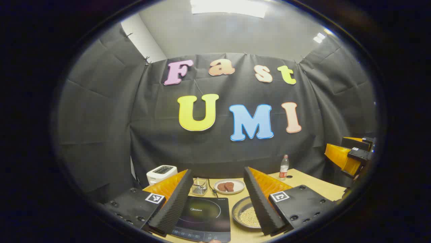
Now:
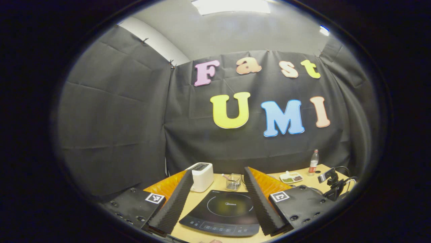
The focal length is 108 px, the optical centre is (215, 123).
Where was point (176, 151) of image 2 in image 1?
[141, 153]
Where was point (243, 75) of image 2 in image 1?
[215, 77]
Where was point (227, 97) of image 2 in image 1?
[194, 98]
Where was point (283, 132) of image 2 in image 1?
[251, 136]
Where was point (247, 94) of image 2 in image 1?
[216, 96]
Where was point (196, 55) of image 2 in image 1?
[174, 54]
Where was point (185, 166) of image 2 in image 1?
[150, 168]
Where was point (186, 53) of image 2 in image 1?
[165, 51]
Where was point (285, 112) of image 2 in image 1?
[254, 116]
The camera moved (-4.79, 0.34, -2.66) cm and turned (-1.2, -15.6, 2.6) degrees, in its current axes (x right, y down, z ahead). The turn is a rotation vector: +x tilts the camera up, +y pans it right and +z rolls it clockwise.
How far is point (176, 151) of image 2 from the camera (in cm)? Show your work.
In image 1: (141, 153)
Lens distortion: too large to triangulate
Estimated depth: about 100.5 cm
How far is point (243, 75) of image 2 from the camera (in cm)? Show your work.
In image 1: (215, 77)
Lens distortion: too large to triangulate
Estimated depth: about 94.4 cm
